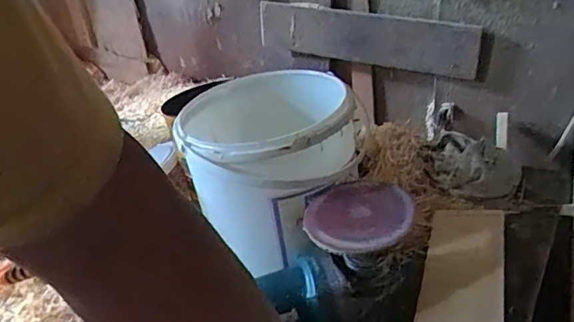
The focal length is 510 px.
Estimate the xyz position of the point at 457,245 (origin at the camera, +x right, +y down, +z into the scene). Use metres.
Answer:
(0.179, 0.089, 0.535)

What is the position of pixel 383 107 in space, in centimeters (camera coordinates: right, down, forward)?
(22.3, -12.4, 118.4)

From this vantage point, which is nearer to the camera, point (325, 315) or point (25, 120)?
point (25, 120)

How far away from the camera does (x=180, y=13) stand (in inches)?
57.35

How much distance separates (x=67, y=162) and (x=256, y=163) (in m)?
0.235

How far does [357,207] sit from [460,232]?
0.537 feet

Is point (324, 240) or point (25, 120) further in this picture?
point (324, 240)

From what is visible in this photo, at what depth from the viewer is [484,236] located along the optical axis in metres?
0.529

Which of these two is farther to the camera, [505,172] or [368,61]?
[368,61]

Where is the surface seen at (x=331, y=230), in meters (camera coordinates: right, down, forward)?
(0.038, 0.059, 0.434)

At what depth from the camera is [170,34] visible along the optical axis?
149.6 centimetres

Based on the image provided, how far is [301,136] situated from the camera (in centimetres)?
45.0

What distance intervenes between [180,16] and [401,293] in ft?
3.816

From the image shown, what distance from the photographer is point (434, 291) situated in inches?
19.47

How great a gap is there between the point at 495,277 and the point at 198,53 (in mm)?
1130

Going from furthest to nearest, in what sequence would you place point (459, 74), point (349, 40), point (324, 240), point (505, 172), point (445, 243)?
point (349, 40)
point (459, 74)
point (505, 172)
point (445, 243)
point (324, 240)

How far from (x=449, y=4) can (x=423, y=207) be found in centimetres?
43.6

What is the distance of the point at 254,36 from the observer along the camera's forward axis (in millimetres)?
1290

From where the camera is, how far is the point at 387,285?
1.510 feet

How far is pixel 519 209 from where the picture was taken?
1.978 ft

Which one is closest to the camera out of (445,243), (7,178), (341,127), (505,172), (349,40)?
(7,178)

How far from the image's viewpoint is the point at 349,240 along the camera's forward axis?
417mm

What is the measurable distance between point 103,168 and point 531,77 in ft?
2.824
